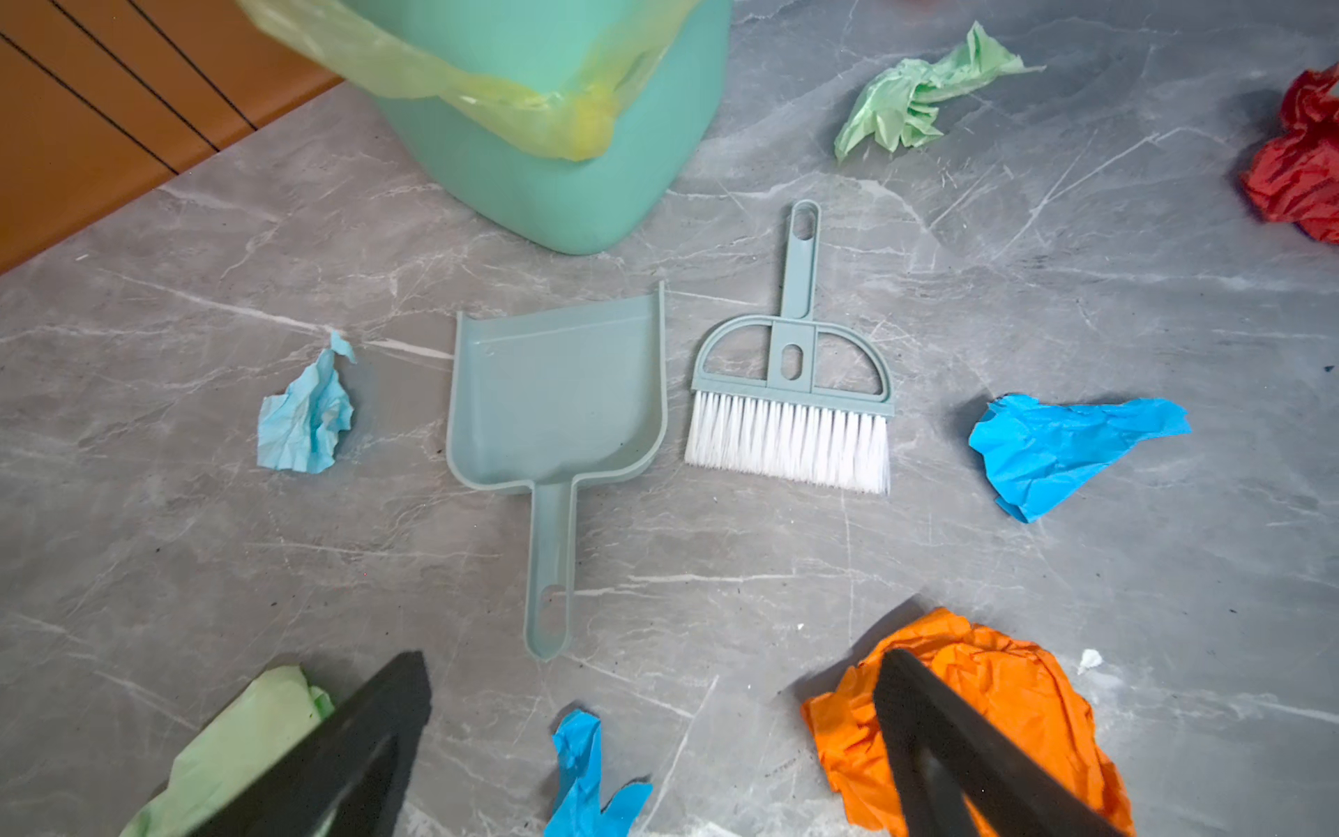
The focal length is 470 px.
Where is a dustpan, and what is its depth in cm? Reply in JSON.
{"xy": [555, 423], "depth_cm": 27.6}
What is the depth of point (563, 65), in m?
0.179
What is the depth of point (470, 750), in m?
0.228
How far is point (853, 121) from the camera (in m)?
0.285
